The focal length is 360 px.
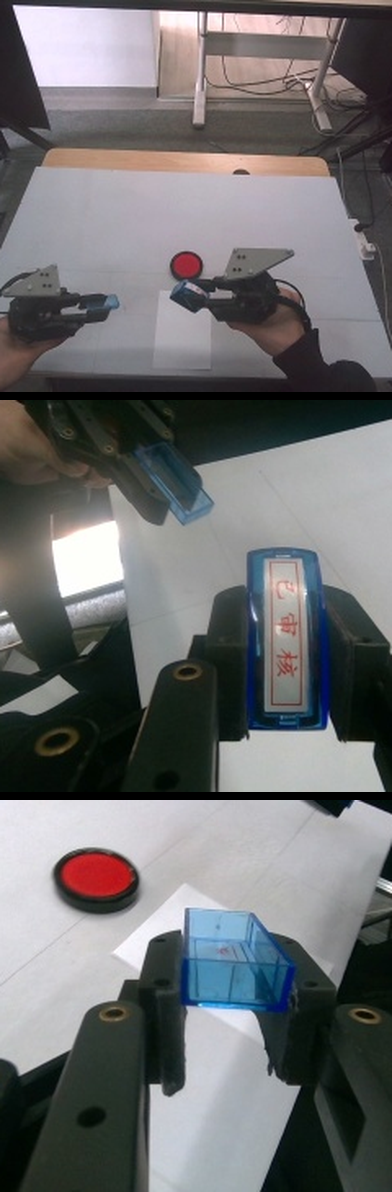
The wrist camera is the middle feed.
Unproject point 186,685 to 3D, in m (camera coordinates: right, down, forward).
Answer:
(-0.001, 0.017, 0.068)

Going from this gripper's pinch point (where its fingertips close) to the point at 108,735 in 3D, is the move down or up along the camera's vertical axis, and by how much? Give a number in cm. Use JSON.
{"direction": "down", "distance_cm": 1.9}

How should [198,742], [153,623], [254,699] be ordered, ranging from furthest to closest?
1. [153,623]
2. [254,699]
3. [198,742]

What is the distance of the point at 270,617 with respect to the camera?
0.091m

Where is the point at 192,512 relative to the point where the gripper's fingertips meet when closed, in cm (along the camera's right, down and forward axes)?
(-2.7, -5.5, 9.9)

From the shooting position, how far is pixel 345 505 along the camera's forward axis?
0.391 m

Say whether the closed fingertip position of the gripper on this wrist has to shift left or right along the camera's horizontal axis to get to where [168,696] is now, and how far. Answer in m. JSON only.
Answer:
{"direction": "left", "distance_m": 0.030}

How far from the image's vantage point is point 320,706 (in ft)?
0.277

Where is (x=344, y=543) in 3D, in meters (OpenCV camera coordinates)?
(0.154, -0.056, 0.352)

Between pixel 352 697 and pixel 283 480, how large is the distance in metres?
0.418

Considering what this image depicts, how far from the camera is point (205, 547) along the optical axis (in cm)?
38.7

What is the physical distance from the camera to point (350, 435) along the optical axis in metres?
0.491

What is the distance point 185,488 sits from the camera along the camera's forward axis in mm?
214

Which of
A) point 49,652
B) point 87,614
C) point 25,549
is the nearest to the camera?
point 25,549

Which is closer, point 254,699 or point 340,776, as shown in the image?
point 254,699

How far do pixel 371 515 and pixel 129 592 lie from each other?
0.896 ft

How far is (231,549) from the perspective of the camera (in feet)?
1.235

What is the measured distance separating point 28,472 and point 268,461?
31.1 cm

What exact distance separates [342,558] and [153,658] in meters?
0.204

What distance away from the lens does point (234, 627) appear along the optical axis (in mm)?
83

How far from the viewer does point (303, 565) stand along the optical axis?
97 millimetres

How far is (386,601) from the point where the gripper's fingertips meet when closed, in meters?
0.232

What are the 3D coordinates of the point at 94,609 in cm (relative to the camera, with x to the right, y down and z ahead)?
(-34.6, 4.8, 129.7)

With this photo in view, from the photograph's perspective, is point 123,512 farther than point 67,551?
No

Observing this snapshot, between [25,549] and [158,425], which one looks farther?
[25,549]

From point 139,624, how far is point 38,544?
0.180m

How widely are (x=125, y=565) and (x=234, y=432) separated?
17.69 inches
